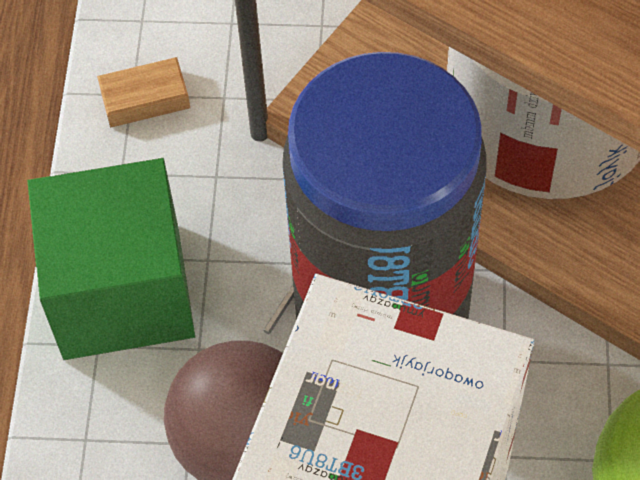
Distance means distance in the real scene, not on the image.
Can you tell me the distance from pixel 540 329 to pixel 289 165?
0.156 meters

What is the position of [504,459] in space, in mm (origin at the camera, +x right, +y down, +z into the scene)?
(56, 67, 483)

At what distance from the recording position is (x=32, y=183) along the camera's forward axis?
61.8 centimetres

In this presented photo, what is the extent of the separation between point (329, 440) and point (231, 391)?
14.1 centimetres

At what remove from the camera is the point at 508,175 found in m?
0.643

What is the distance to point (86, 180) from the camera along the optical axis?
0.618m

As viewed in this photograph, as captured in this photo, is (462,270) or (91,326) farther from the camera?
(91,326)

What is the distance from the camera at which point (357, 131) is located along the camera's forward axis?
522mm

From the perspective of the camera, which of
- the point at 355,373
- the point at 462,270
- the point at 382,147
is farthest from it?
the point at 462,270

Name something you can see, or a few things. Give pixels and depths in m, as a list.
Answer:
- jar [386, 181]: 0.512 m
- cube [110, 259]: 0.600 m

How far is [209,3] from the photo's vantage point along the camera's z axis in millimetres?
727

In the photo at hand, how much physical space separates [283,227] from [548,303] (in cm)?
11.4

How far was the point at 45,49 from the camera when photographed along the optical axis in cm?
147.8

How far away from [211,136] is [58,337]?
0.121 m

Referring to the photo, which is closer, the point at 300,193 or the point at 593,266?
the point at 300,193

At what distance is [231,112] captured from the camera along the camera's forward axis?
69.7cm

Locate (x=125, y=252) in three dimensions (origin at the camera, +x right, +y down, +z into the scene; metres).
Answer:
(-0.073, 0.005, 0.602)

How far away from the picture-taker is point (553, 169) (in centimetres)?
63.0
